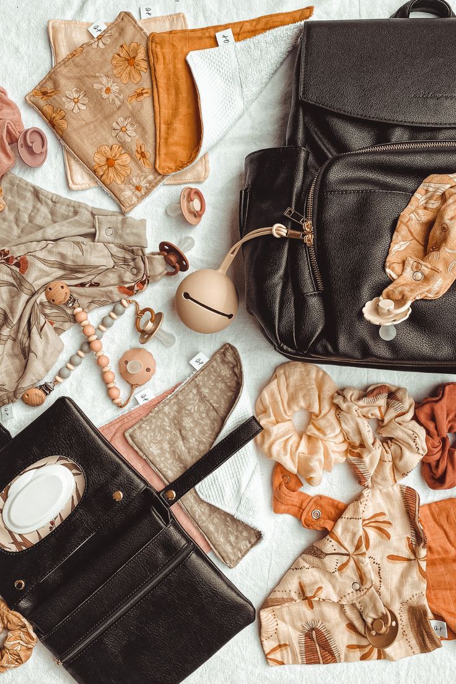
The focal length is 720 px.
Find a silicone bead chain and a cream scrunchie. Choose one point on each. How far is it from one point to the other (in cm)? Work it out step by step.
Silicone bead chain: at (75, 359), depth ≈ 81.0 cm
Cream scrunchie: at (282, 425), depth ≈ 79.9 cm
Gap in the image plane ≈ 24.4 cm
Depth gap = 81.0 - 79.9 = 1.1 cm
Straight-line distance = sqrt(gap in the image plane^2 + depth gap^2) = sqrt(24.4^2 + 1.1^2) = 24.4 cm
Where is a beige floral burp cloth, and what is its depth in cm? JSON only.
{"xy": [192, 440], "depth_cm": 80.4}
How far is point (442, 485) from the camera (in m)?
0.80
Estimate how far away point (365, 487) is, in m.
0.81
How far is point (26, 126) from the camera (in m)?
0.83
